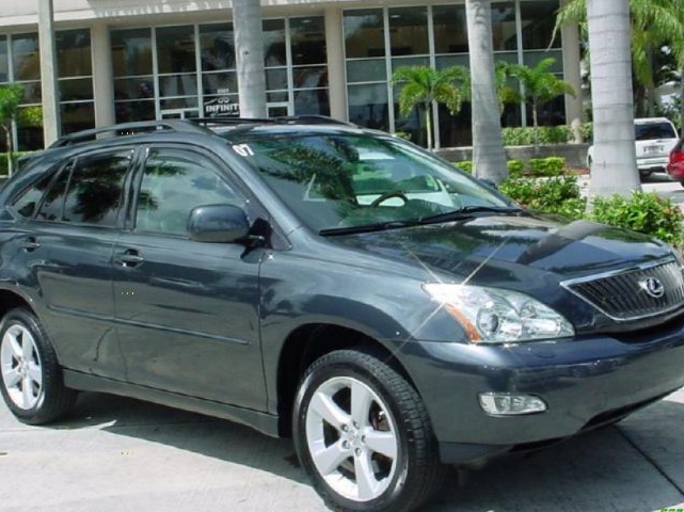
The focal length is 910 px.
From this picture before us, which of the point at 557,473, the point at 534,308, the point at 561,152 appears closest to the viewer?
the point at 534,308

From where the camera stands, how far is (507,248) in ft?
13.8

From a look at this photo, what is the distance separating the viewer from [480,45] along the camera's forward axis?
13.8 meters

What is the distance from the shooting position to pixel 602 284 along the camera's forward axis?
156 inches

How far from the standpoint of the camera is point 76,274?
532 cm

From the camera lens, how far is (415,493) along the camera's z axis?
3887 mm

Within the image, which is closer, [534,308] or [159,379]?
[534,308]

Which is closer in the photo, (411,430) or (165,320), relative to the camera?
(411,430)

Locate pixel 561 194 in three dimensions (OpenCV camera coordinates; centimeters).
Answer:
(263, -74, 1095)

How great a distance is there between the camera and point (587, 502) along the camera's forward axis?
418 centimetres

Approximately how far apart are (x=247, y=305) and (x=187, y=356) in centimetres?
55

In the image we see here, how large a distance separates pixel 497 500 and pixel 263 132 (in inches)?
94.5

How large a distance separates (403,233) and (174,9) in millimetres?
29446

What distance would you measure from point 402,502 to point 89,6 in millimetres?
31502

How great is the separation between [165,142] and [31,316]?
62.0 inches

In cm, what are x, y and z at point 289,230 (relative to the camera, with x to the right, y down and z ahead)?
(-25, -12, 440)

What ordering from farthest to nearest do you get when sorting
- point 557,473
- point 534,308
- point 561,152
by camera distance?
point 561,152 → point 557,473 → point 534,308

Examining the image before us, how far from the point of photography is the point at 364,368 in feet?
13.0

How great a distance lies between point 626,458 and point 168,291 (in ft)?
8.27

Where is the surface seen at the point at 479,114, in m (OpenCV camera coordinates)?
(2.05, -2.11, 13.57)

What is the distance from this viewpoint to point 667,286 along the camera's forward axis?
14.1 feet

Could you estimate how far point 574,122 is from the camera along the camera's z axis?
110ft

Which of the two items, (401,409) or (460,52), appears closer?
(401,409)
